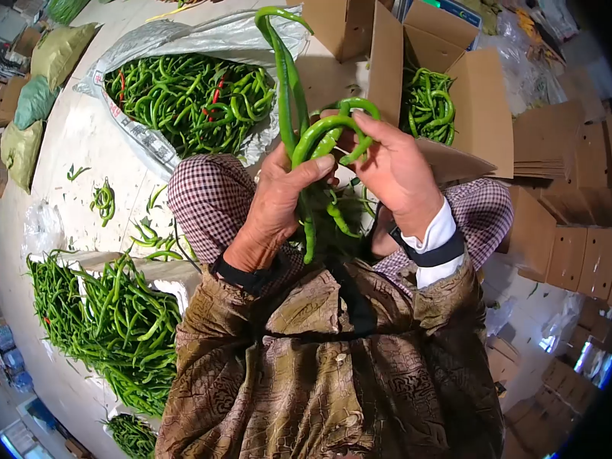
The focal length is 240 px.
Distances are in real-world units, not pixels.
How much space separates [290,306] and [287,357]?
11.1cm

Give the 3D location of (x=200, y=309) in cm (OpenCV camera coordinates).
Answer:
(-14.2, 11.2, 28.7)

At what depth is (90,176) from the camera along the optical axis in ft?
2.412

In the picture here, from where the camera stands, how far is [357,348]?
26.5 cm

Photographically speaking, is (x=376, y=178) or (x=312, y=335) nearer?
(x=376, y=178)

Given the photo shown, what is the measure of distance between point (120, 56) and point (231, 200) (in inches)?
28.42

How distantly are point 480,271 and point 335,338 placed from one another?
637 mm

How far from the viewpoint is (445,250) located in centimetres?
23.5

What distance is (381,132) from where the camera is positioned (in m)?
0.206

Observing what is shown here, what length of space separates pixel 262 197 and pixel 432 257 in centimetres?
20.4

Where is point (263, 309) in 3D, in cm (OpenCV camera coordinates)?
(-7.3, 14.4, 40.0)

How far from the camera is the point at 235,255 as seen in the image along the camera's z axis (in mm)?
273

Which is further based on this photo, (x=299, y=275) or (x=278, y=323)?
(x=299, y=275)

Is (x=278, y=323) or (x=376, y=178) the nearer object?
(x=376, y=178)

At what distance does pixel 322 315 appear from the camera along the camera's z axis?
329 millimetres

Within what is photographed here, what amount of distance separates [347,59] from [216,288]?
2.616ft

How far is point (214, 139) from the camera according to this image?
61.9 cm

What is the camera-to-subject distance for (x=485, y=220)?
1.004 ft

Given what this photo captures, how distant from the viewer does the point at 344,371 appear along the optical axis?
0.725 feet

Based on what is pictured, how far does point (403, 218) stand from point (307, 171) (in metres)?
0.118

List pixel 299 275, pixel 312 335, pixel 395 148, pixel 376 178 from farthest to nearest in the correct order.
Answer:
pixel 299 275 → pixel 312 335 → pixel 376 178 → pixel 395 148

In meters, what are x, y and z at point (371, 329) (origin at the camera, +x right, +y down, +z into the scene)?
(0.100, 0.150, 0.323)

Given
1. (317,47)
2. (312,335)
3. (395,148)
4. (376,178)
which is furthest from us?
(317,47)
